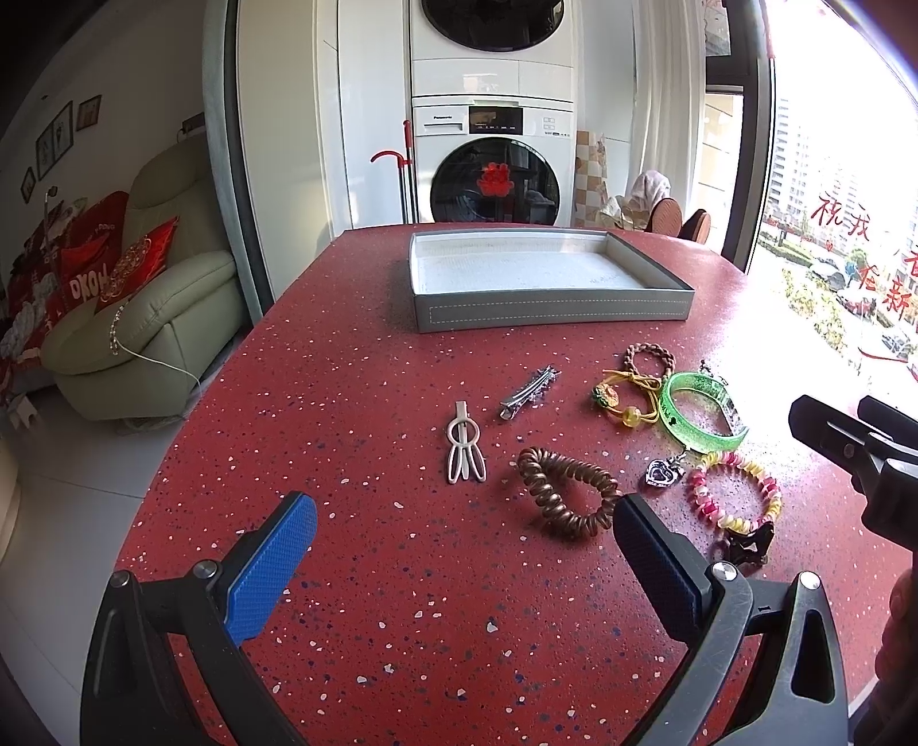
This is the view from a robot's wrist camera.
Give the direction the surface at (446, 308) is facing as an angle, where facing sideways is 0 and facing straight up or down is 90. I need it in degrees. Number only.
3
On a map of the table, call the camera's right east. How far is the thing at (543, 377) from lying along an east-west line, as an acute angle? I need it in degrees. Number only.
49
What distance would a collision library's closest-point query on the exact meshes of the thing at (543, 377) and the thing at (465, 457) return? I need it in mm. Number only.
16
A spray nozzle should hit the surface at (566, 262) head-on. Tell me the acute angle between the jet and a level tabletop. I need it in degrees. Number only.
89
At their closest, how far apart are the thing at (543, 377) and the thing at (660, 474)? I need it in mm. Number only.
86
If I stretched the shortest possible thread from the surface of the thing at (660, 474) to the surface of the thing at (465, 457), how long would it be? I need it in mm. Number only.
91
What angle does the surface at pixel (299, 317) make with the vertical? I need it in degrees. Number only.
90
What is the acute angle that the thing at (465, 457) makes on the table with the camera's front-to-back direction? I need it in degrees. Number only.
1
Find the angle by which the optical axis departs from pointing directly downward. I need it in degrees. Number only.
52
